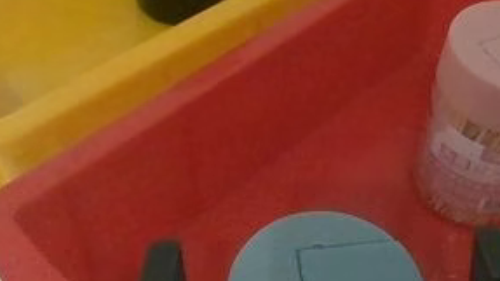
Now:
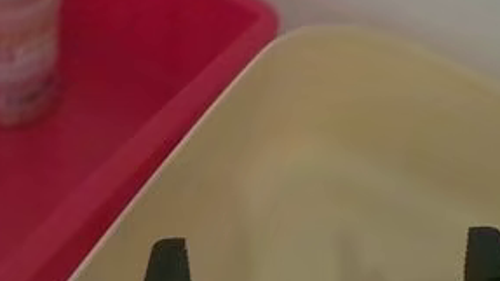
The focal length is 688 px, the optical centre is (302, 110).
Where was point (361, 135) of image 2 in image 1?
out of view
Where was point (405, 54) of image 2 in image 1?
out of view
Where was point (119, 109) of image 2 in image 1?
out of view
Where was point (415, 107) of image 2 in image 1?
out of view
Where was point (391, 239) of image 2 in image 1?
out of view
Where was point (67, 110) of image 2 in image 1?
out of view
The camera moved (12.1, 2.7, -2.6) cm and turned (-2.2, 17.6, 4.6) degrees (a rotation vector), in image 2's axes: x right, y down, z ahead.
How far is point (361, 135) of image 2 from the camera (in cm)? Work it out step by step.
Same point in image 1: out of view, so can't triangulate
Depth: about 34.7 cm
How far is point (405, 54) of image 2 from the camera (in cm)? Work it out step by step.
Same point in image 1: out of view, so can't triangulate
Depth: about 31.6 cm
